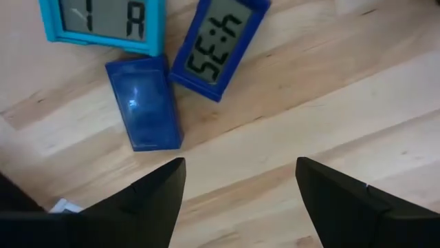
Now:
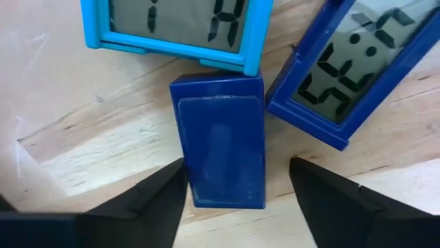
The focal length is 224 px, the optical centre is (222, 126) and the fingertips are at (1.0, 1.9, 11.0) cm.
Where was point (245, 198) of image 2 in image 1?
[164, 141]
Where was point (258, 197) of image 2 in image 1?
[173, 140]
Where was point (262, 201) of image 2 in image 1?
[178, 143]
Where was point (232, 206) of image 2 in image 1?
[158, 148]
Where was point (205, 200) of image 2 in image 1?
[140, 145]
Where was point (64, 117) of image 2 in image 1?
[36, 93]
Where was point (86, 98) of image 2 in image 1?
[52, 79]
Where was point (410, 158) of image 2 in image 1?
[276, 110]
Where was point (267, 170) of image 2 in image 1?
[185, 125]
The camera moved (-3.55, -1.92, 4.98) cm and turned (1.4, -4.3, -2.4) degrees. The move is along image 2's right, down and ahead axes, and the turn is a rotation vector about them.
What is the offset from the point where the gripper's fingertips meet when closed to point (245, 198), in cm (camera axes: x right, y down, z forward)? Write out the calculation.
Same point in image 1: (164, 141)
Lens distortion: small
With the camera's turn undone = (164, 141) rotated by (-1.4, 4.3, 2.4) degrees = (181, 144)
Parallax in x = 181 - 245 = -64 px
Pixels from centre = 181 - 222 = -41 px
Depth = (focal length * move right - pixels from centre * move ahead) / parallax = (224 * (-3.55) - (-41) * 4.98) / (-64) = (-795.2 - (-204.18)) / (-64) = -591.02 / (-64) = 9.2 cm
Right of the camera = (x - centre x) * depth / focal length = (245 - 222) * 9.2 / 224 = 0.9 cm
Down from the camera = (y - centre y) * depth / focal length = (198 - 126) * 9.2 / 224 = 3.0 cm
From the fingertips = (right, down, depth) - fingertips = (0.9, 3.0, 9.2) - (1.0, 1.9, 11.0) = (-0.1, 1.1, -1.8) cm
Between the fingers? yes
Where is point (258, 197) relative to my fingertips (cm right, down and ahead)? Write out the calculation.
Same point in image 1: (173, 140)
Lens distortion: small
With the camera's turn undone = (173, 140) rotated by (-1.4, 4.3, 2.4) degrees = (190, 144)
Parallax in x = 190 - 258 = -68 px
Pixels from centre = 190 - 222 = -32 px
Depth = (focal length * move right - pixels from centre * move ahead) / parallax = (224 * (-3.55) - (-32) * 4.98) / (-68) = (-795.2 - (-159.36)) / (-68) = -635.84 / (-68) = 9.4 cm
Right of the camera = (x - centre x) * depth / focal length = (258 - 222) * 9.4 / 224 = 1.5 cm
Down from the camera = (y - centre y) * depth / focal length = (197 - 126) * 9.4 / 224 = 3.0 cm
From the fingertips = (right, down, depth) - fingertips = (1.5, 3.0, 9.4) - (1.0, 1.9, 11.0) = (0.5, 1.1, -1.6) cm
Between the fingers? yes
